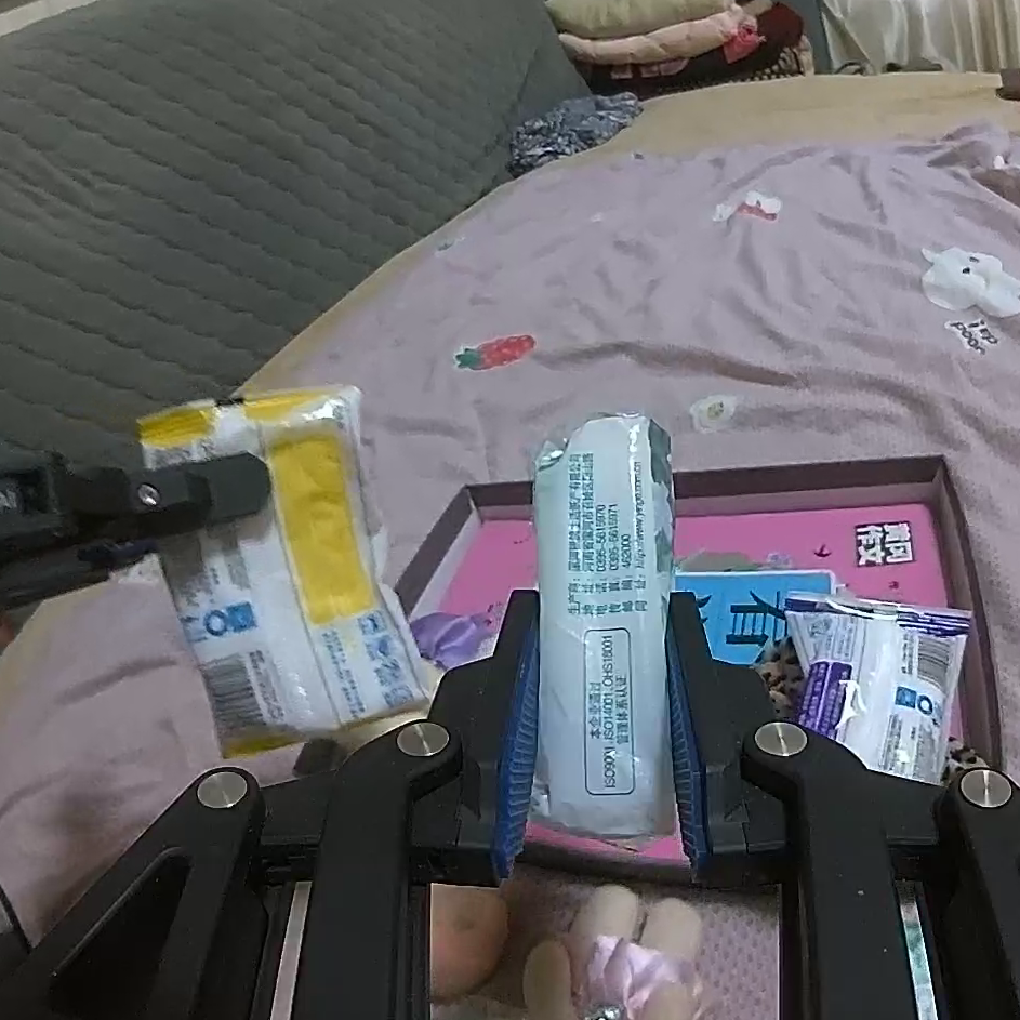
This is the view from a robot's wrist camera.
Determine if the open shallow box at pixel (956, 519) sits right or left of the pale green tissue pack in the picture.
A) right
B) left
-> A
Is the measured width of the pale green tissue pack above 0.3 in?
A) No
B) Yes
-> B
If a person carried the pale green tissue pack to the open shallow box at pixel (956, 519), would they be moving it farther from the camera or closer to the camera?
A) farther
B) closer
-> A
